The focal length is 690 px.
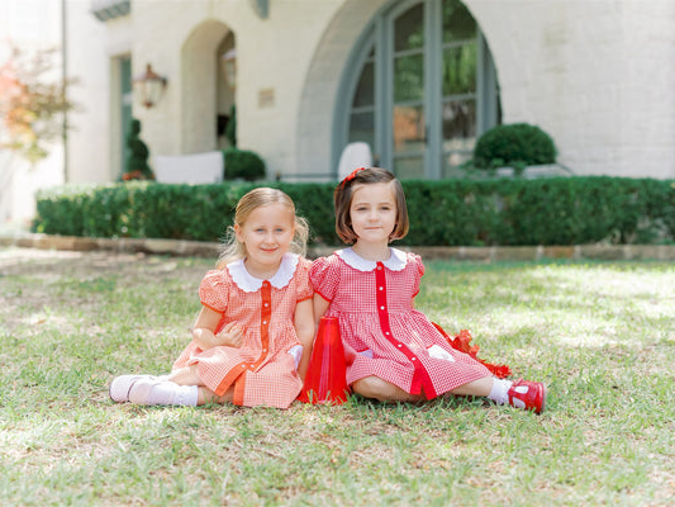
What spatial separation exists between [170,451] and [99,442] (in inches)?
10.3

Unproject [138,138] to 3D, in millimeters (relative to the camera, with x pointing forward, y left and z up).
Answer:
(12027, 3492, 2013)

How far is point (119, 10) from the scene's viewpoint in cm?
1402

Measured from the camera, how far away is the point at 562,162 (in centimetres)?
750

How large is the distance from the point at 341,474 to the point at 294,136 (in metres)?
8.85

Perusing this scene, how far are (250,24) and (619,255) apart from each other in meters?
6.94

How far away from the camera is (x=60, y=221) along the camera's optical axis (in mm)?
9659

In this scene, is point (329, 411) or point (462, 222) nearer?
point (329, 411)

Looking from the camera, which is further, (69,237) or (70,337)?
(69,237)

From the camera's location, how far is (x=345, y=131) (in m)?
10.5

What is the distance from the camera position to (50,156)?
16.5m

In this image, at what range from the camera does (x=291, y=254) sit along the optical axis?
2677 mm

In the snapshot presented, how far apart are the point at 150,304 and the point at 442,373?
2.55 metres

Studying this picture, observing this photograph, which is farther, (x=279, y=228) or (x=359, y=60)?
(x=359, y=60)

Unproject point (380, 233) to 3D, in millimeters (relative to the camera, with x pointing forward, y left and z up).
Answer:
(2503, -156, 71)

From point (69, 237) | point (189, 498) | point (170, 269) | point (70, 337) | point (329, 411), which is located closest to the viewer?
point (189, 498)

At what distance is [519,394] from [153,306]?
2.66 m

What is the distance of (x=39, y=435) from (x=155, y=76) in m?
11.2

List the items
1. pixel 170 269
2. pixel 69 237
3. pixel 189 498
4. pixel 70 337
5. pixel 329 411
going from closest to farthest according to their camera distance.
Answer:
pixel 189 498, pixel 329 411, pixel 70 337, pixel 170 269, pixel 69 237

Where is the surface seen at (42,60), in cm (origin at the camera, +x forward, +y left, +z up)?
(1326, 573, 375)

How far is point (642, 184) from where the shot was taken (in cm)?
654

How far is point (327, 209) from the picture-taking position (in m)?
6.96

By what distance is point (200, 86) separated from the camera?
12419 millimetres
